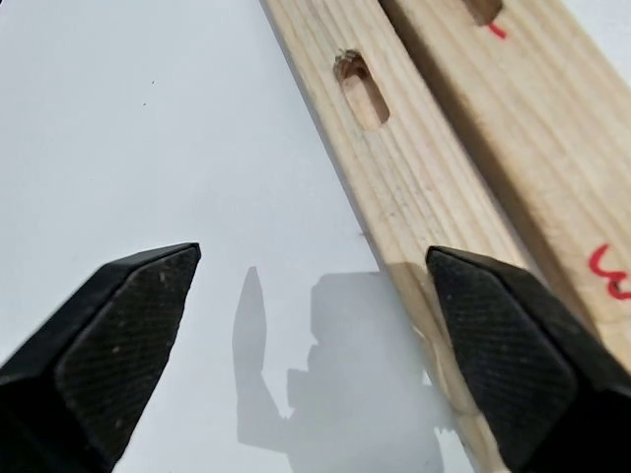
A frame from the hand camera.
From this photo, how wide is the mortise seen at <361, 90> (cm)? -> Best guess: 1.2 cm.
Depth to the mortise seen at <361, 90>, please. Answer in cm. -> 11.4 cm.
